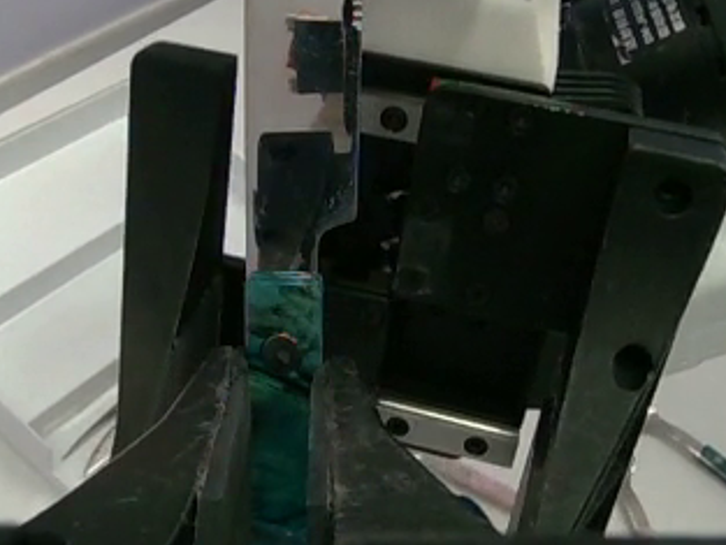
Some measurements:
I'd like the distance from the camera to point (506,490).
about 59.9 centimeters
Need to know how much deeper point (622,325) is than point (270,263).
about 4.6 centimeters
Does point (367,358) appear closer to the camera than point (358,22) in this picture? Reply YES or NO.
NO
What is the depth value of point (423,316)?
about 20.8 centimeters
